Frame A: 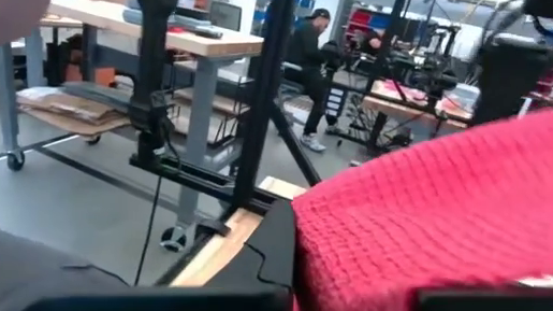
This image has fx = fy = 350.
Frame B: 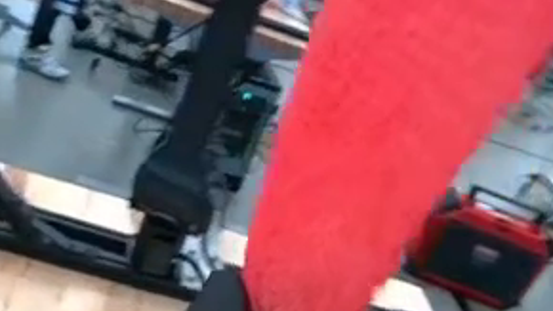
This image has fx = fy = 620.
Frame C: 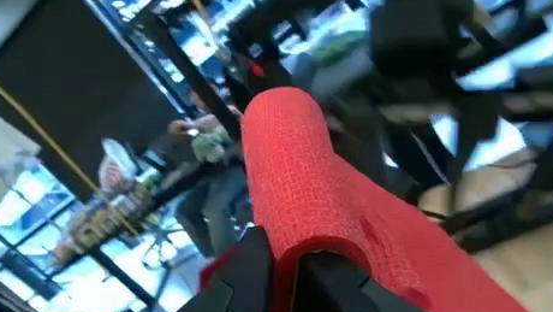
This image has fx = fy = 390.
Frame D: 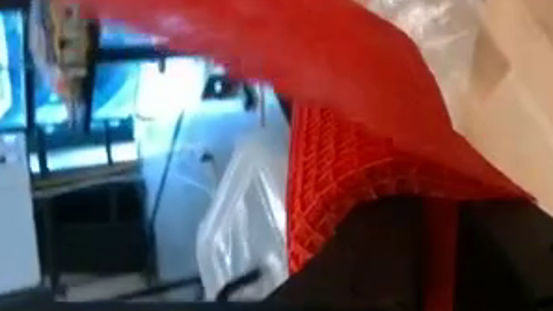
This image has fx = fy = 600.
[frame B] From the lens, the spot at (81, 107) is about 2.96 m away.
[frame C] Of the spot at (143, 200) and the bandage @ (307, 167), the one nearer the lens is the bandage @ (307, 167).
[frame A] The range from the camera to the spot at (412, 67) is 3.09 m.
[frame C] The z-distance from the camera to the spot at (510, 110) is 0.28 m.
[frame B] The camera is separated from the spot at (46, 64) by 3.20 m.
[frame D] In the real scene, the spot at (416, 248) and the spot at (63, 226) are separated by 5.24 m, point to point.
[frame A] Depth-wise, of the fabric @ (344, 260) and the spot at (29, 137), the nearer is the fabric @ (344, 260).
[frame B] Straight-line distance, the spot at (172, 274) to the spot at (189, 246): 0.04 m.
